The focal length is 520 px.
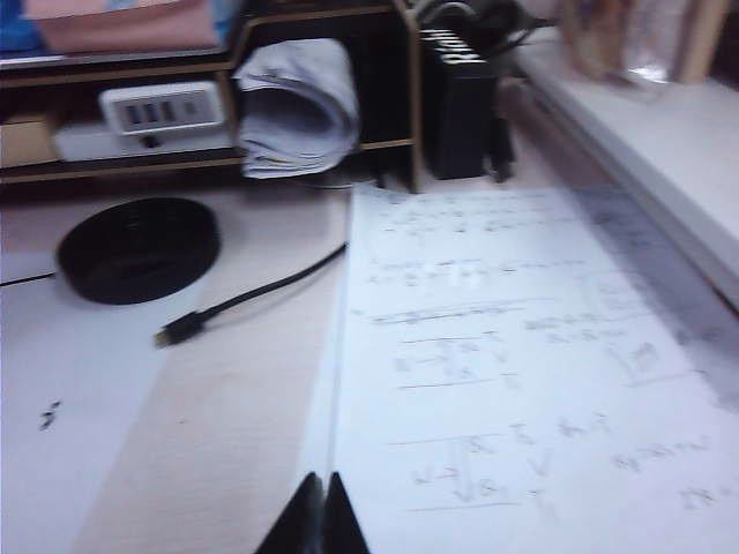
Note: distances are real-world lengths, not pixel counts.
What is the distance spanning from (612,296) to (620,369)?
0.06 meters

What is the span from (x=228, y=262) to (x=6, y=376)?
135 mm

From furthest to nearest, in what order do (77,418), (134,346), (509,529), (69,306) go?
(69,306) → (134,346) → (77,418) → (509,529)

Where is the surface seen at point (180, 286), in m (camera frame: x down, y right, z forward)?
(0.007, -0.121, 0.326)

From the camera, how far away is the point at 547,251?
0.34 m

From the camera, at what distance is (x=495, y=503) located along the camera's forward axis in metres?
0.21

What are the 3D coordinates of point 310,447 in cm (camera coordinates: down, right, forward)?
(7.7, -2.9, 23.4)

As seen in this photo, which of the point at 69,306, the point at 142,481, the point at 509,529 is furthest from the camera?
the point at 69,306

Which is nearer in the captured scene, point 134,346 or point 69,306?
point 134,346

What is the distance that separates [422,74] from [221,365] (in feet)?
0.98

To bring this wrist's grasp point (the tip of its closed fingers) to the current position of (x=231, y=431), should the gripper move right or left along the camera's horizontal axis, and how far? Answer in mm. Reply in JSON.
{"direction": "left", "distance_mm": 58}

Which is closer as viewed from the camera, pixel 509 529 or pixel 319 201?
pixel 509 529

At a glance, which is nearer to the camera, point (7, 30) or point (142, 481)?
point (142, 481)

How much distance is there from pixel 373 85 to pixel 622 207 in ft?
0.77

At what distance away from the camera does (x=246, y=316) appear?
30.4 centimetres

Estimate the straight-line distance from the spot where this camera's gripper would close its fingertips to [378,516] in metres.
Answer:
0.13

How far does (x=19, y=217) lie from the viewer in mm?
408

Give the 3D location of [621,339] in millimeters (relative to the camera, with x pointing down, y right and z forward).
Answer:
(34, 128, 275)

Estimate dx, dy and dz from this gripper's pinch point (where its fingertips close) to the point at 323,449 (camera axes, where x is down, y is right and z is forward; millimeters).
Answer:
(40, -14, 137)

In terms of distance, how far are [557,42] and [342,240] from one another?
31.4 cm

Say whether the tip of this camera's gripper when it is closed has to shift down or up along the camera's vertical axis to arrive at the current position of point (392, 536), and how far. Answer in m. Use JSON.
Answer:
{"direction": "down", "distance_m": 0.062}

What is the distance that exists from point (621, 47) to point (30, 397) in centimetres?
43.8

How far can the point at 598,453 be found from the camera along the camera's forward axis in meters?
0.22

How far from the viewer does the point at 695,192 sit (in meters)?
0.28

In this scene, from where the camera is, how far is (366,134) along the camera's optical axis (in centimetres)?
39.2

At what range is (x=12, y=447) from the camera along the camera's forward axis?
0.24 meters

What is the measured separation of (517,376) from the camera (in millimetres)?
259
